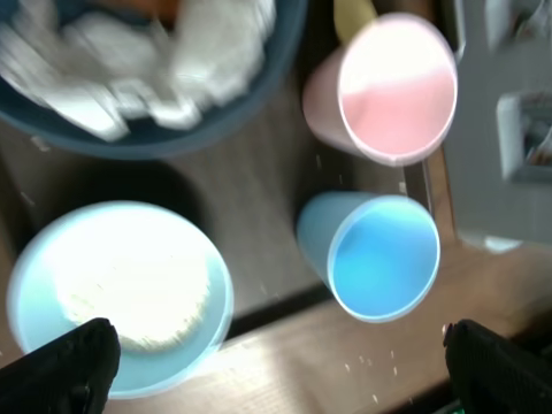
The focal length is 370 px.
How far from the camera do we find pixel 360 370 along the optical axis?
0.336 meters

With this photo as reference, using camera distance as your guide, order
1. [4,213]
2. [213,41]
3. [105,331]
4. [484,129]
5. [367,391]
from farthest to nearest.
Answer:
1. [367,391]
2. [484,129]
3. [4,213]
4. [213,41]
5. [105,331]

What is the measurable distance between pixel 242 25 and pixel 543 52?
182 mm

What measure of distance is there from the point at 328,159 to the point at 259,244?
0.277 ft

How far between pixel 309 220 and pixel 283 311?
0.084m

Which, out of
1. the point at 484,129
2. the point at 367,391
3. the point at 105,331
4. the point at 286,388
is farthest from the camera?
the point at 367,391

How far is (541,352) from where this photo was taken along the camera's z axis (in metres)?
0.380

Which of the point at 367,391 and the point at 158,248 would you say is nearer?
the point at 158,248

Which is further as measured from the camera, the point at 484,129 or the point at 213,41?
the point at 484,129

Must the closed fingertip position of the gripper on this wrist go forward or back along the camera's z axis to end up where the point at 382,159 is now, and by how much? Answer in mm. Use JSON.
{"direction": "forward", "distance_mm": 117}

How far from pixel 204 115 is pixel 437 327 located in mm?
295

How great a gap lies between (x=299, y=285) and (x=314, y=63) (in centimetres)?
17.1

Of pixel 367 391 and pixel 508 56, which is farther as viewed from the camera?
pixel 367 391

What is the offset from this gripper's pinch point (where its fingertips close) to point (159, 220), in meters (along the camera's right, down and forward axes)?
(-0.070, -0.026, 0.128)

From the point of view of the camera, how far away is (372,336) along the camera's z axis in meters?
0.334

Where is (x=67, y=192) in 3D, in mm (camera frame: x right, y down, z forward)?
(-134, -9, 241)

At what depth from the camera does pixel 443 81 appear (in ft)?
0.704

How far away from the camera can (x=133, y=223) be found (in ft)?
0.742

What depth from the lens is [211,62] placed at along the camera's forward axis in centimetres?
20.2

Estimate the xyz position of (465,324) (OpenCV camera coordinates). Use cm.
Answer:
(4.6, 2.9, 9.1)

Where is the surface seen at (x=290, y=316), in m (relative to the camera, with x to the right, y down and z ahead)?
(0.012, 0.090, 0.305)

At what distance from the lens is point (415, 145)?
218 mm

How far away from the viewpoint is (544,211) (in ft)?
0.831

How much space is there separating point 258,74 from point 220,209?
98mm

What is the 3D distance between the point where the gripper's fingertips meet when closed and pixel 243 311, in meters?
0.203

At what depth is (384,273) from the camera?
0.859 ft

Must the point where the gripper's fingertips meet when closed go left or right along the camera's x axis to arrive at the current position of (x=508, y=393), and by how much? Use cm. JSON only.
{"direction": "right", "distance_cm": 4.6}
